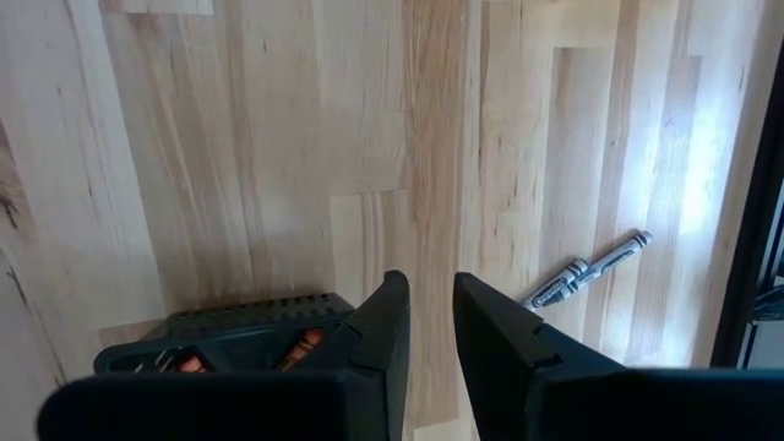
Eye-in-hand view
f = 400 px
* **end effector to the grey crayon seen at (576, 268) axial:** 0.144m.
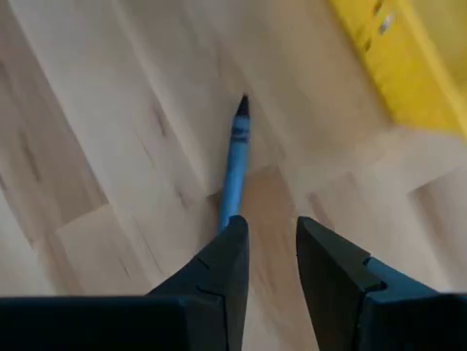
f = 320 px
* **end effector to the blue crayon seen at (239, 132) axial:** 0.053m.
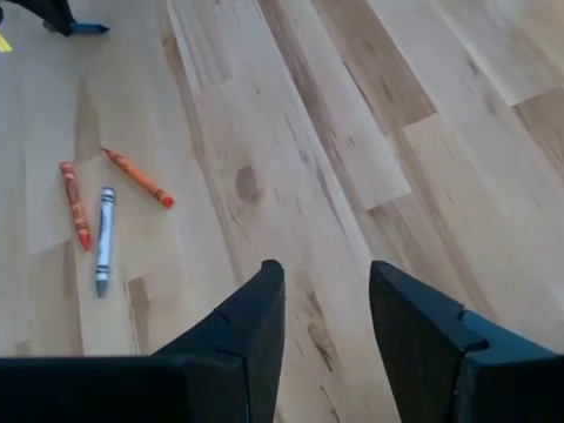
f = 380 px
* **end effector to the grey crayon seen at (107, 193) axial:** 0.207m.
